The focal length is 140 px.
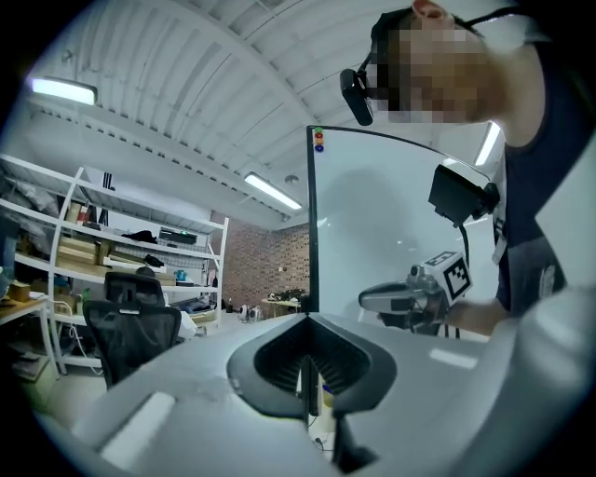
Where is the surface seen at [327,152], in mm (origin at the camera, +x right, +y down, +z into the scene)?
(84, -277, 393)

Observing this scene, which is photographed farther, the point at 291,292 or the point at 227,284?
the point at 227,284

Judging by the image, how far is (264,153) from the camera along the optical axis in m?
1.743

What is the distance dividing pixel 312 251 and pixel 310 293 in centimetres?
9.5

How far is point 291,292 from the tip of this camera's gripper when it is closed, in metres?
2.690

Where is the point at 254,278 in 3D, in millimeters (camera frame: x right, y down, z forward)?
(-1211, 987, 3563)

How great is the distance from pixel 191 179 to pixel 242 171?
89.9 cm

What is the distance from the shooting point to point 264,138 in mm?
1506

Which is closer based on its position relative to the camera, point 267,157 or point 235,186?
point 267,157

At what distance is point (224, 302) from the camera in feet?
13.214

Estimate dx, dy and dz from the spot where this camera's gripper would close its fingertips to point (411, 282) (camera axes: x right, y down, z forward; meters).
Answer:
(0.217, 0.032, 0.127)

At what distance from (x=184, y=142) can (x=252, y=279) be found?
3.292 metres

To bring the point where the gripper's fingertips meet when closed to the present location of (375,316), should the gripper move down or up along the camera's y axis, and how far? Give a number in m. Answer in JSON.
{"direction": "down", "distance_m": 0.120}

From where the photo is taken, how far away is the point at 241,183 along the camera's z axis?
2.225 meters

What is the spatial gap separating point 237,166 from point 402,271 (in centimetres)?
241.2

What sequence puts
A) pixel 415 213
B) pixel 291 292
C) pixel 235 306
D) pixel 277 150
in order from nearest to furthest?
pixel 415 213 → pixel 277 150 → pixel 291 292 → pixel 235 306

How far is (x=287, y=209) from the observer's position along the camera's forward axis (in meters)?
3.160

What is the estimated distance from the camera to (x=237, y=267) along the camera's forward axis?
13.233 feet

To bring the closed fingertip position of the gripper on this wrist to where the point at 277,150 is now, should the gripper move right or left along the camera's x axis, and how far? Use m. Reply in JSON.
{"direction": "left", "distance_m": 0.325}

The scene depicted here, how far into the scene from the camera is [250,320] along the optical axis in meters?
2.863

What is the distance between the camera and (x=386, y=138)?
1.366ft

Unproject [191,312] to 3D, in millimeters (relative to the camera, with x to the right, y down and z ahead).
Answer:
(-1230, 810, 1252)

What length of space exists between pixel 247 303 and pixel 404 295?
4.024 m

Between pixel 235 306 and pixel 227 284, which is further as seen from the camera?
pixel 227 284

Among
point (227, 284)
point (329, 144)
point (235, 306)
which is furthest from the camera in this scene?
point (227, 284)

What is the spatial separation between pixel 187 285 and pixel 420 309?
1908mm

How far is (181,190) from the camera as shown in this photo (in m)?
1.833
